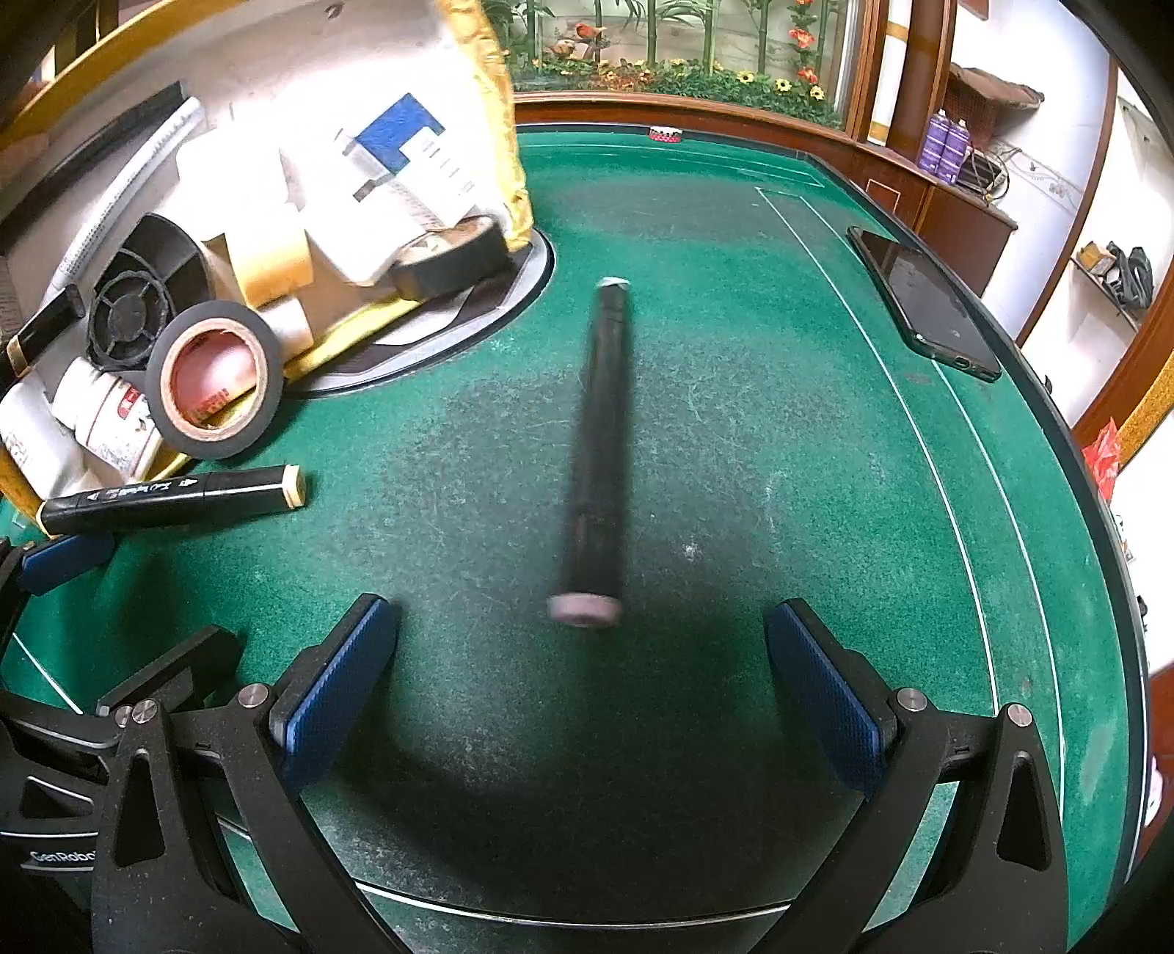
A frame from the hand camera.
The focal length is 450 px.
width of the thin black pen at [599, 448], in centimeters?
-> 1.9 centimeters
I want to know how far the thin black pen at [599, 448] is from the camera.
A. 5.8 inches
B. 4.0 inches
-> A.
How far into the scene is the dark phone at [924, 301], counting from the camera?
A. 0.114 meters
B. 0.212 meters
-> B.
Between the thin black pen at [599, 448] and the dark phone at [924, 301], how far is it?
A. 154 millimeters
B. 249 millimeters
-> B.
